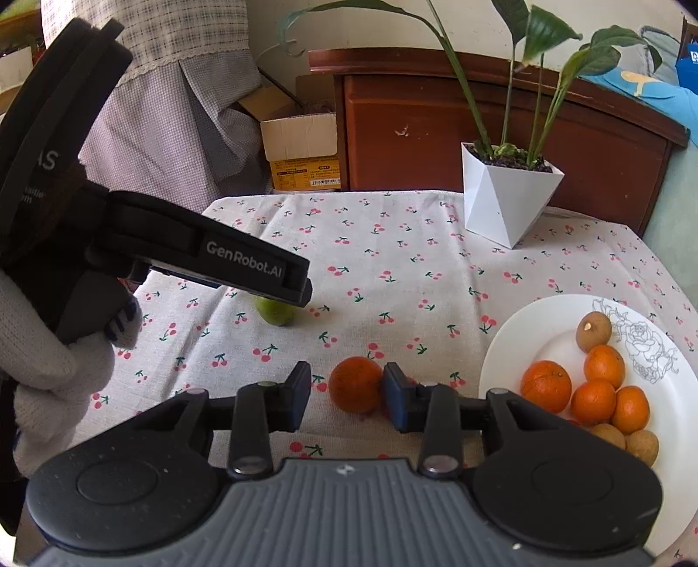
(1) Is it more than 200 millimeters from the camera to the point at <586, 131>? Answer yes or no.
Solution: yes
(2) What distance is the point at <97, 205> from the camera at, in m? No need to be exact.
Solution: Looks like 0.08 meters.
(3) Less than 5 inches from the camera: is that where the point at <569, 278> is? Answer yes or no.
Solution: no
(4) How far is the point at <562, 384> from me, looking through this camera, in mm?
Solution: Around 140 millimeters.
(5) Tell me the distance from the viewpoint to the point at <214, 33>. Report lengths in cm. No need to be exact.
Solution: Close to 35 centimeters.
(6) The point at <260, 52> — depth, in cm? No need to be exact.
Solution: Roughly 59 centimeters.
